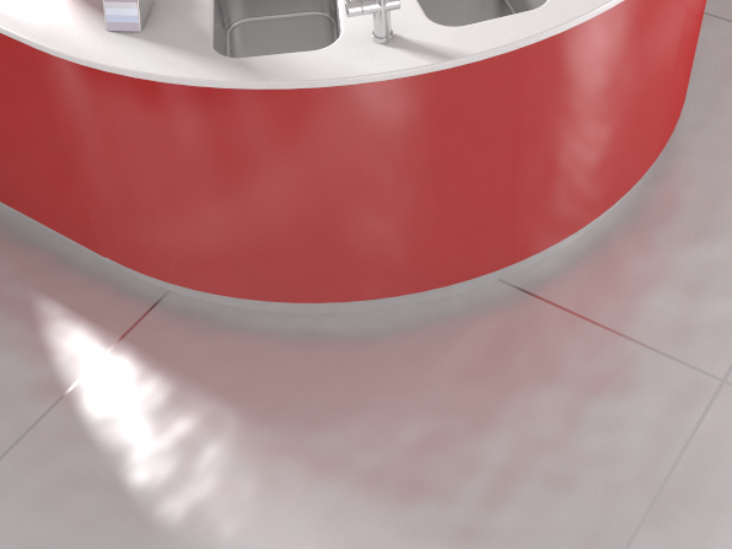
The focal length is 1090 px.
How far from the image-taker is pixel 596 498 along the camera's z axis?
2.72m

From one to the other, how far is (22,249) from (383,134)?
4.57 feet

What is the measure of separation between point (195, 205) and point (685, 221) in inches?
58.9

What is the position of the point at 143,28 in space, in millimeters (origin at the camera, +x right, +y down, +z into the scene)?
(-541, -596, 2644)

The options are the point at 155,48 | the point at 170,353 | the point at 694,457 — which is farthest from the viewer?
the point at 170,353

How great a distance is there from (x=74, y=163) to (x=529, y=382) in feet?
4.50

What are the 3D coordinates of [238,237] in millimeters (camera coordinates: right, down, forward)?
(-339, -98, 2895)

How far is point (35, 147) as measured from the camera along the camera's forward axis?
3017 mm

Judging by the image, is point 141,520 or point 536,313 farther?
point 536,313

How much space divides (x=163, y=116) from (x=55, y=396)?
0.91 meters

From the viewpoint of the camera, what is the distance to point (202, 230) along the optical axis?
2906 mm

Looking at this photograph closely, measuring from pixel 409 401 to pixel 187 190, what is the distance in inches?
32.1

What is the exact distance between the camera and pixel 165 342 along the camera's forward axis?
10.3ft

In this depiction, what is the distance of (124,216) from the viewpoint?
300cm

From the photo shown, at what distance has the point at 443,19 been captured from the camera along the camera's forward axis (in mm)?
2905

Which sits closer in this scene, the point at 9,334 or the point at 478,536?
the point at 478,536

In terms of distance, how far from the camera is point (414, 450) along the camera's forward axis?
2841 millimetres

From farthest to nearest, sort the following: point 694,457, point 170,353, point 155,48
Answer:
point 170,353, point 694,457, point 155,48

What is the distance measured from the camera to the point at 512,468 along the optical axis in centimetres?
279

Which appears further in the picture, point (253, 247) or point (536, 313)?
point (536, 313)

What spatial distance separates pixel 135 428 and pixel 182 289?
0.48m

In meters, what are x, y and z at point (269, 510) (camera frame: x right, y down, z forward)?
(-0.24, 0.60, 2.75)

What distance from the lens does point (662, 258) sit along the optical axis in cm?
323
